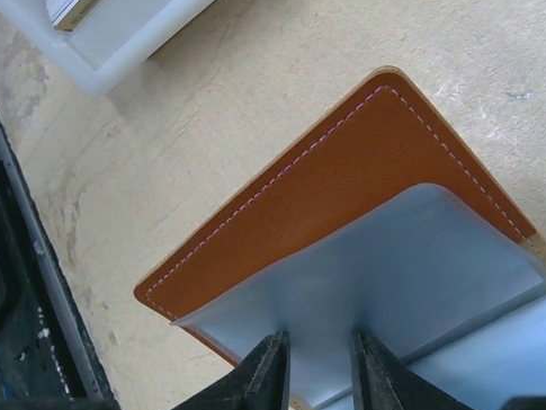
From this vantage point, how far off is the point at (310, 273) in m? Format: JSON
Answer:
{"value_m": 0.131}
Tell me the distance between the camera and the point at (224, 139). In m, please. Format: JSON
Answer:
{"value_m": 0.231}
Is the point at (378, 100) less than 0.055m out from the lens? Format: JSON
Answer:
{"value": false}
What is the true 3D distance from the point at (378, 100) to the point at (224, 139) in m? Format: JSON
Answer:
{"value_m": 0.132}
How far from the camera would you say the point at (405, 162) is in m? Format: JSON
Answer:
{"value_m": 0.111}
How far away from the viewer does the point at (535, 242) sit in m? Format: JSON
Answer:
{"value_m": 0.135}
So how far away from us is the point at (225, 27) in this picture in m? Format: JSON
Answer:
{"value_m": 0.239}
